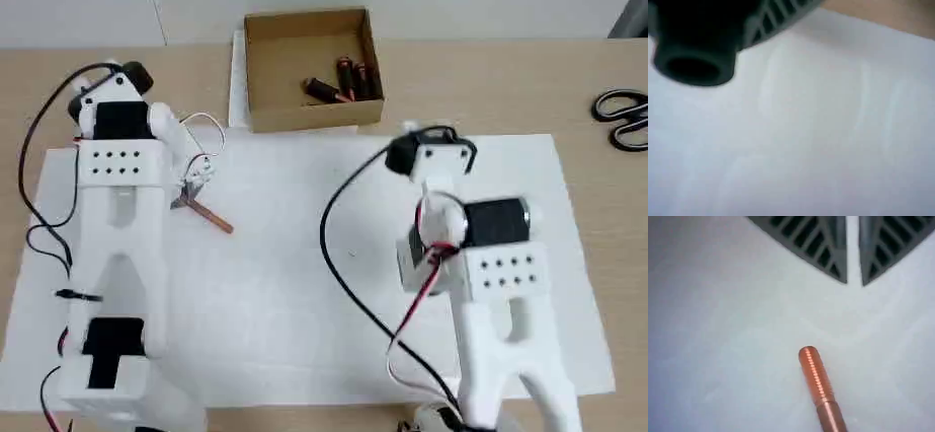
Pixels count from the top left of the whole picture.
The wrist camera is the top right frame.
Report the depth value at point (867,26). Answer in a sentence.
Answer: The depth of point (867,26) is 200 millimeters.
